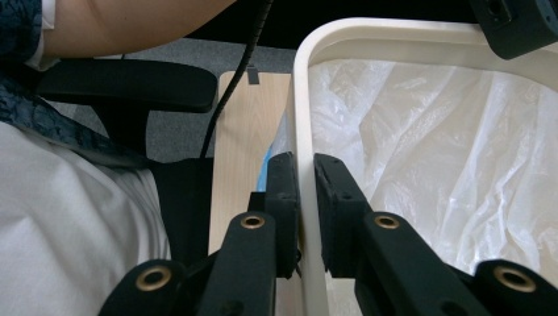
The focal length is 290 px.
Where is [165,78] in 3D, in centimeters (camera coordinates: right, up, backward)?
(-17.7, 12.7, -44.8)

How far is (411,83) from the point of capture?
0.188 meters

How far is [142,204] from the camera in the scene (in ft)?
1.381

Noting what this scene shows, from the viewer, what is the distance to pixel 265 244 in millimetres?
65

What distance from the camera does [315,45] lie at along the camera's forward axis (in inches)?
5.84

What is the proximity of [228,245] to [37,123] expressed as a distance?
361 mm

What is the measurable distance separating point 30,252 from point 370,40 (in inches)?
13.14

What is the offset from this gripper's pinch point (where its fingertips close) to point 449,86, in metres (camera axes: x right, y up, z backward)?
(0.105, 0.056, -0.076)

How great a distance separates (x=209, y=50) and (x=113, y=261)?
4.490 feet

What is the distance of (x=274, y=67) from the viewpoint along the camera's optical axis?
4.475 ft

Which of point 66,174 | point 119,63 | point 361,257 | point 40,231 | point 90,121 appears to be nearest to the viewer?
point 361,257

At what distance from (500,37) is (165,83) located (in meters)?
0.422

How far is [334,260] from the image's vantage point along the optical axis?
8.1 cm

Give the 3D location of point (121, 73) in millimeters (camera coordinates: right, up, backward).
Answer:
(-241, 132, -438)

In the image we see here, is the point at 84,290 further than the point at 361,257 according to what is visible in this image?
Yes

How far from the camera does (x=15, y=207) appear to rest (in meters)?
0.258

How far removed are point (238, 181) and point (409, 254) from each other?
0.393m

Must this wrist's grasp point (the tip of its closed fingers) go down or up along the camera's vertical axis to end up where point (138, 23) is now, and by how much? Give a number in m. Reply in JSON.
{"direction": "up", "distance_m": 0.139}

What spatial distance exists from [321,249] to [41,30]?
13.87 inches

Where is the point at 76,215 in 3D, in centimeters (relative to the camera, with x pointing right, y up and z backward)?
(-21.7, -6.1, -30.6)

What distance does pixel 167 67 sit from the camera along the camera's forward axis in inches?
18.15

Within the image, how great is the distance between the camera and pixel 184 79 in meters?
0.456

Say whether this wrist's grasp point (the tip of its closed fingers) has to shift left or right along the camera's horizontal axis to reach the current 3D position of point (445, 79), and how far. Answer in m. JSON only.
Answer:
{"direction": "right", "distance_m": 0.102}

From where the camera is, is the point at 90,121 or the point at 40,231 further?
the point at 90,121

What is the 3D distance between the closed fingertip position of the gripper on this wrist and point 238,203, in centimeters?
32.4

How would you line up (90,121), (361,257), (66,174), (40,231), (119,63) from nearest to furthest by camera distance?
(361,257)
(40,231)
(66,174)
(119,63)
(90,121)

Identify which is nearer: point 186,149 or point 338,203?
point 338,203
